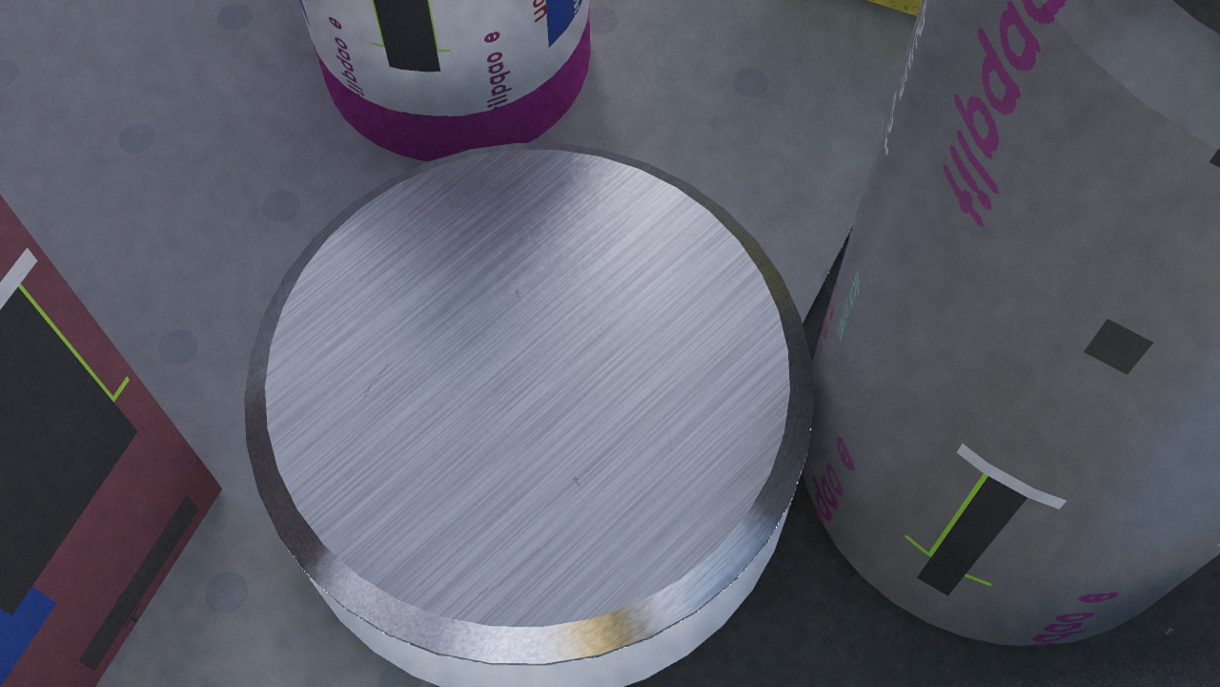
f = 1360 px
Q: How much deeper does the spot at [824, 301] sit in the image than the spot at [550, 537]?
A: around 5.7 centimeters
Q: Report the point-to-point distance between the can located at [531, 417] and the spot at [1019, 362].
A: around 7.8 centimeters
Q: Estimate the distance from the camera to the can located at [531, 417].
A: around 19.7 centimeters
